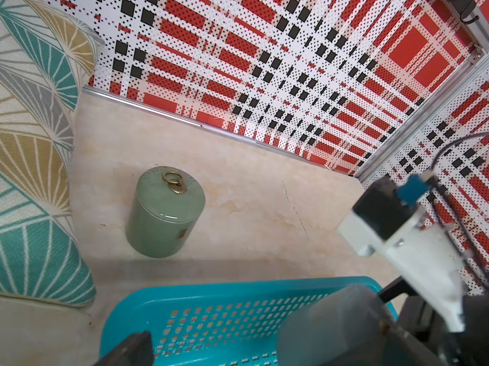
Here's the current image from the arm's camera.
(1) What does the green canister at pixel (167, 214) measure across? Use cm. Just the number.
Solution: 7.4
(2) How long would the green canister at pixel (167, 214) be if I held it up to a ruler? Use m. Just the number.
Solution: 0.114
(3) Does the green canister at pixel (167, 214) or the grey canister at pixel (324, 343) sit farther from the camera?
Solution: green canister
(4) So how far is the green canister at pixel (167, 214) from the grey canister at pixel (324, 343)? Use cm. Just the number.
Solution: 20.1
